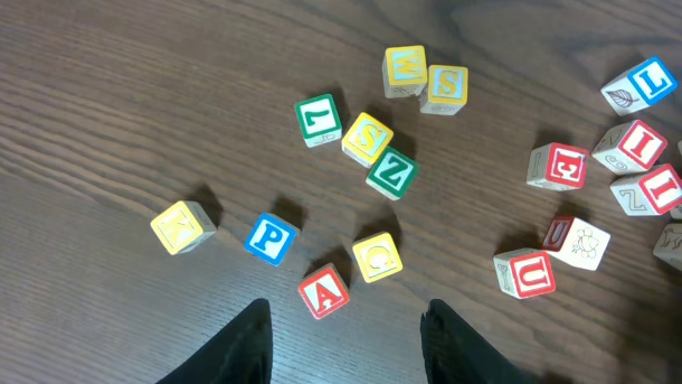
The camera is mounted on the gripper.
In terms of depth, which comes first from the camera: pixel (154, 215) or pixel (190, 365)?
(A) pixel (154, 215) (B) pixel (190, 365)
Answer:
(B)
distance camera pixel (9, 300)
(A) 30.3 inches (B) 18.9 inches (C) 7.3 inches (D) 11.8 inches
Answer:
(D)
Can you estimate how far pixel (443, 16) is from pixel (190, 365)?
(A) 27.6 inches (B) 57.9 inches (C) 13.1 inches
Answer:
(C)
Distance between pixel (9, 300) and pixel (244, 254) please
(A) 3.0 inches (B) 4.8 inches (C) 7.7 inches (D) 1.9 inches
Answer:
(C)
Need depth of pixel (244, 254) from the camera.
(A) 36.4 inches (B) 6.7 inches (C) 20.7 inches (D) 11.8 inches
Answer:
(D)
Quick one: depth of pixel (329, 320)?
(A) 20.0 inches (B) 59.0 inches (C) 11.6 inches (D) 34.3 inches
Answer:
(C)
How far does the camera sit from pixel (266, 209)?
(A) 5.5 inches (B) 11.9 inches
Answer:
(B)
